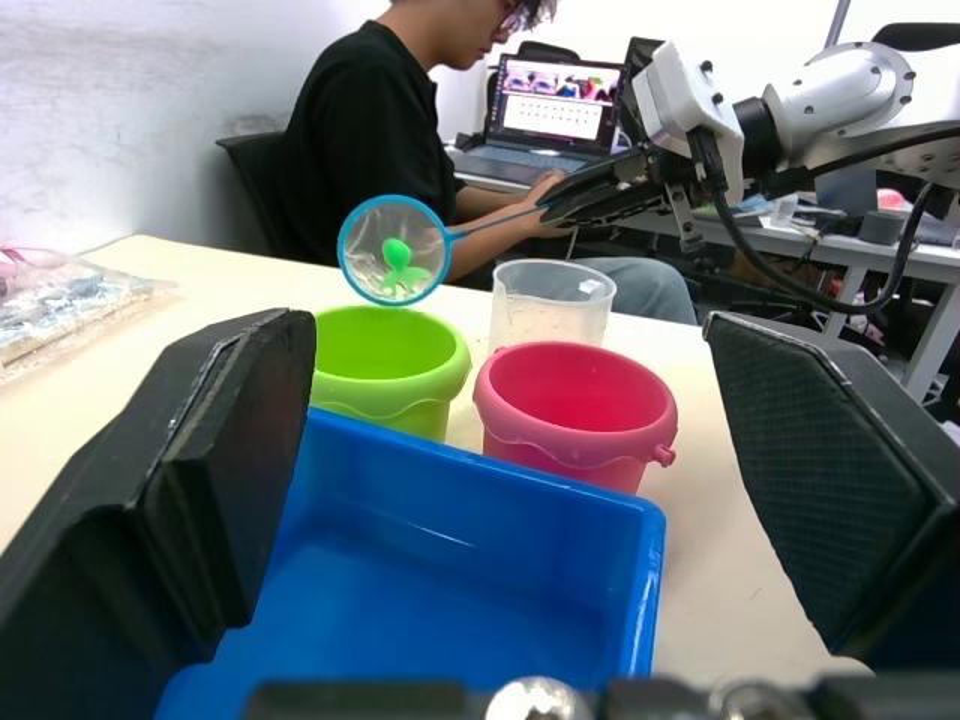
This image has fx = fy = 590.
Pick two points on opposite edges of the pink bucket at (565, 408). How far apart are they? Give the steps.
Actual span: about 10.8 cm
Endpoints: (475, 384), (674, 437)
Span in the image = sqrt((674 - 475)^2 + (437 - 384)^2) = 206 px
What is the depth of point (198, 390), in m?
0.07
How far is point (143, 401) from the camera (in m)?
0.06
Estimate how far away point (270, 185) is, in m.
0.95
